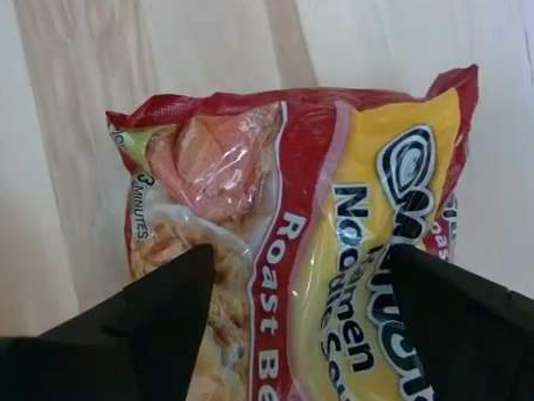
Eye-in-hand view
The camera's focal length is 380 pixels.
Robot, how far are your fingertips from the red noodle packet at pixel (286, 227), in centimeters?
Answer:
2.1 cm
